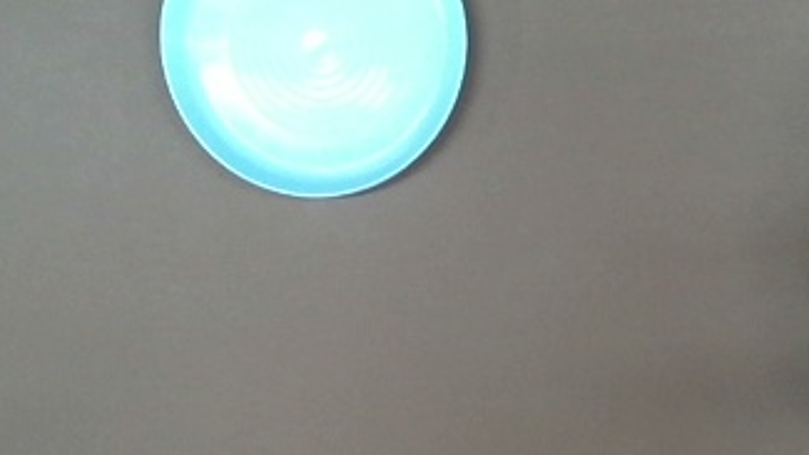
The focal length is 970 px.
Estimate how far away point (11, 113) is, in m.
0.606
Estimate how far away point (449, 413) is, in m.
0.629
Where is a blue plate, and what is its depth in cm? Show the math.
Location: (314, 11)
Edge pixels: (160, 38), (466, 38)
Span in pixels = 466 - 160 = 306 px
Real span ~ 18.5 cm
Depth = focal length * real span / span in pixels = 970 * 18.5 / 306 = 58.6 cm
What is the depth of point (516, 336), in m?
0.620
